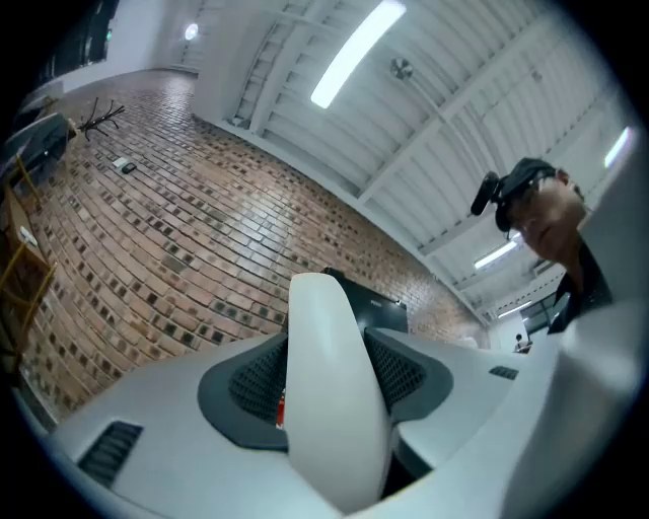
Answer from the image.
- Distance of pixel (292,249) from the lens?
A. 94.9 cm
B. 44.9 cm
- A. 94.9 cm
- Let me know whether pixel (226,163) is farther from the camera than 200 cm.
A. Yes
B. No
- B. No
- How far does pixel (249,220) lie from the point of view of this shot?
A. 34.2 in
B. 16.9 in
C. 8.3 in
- A. 34.2 in
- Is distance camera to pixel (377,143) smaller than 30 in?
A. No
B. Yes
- A. No
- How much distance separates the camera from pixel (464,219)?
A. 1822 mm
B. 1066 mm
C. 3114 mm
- A. 1822 mm
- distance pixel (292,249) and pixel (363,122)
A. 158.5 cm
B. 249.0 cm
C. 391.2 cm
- A. 158.5 cm
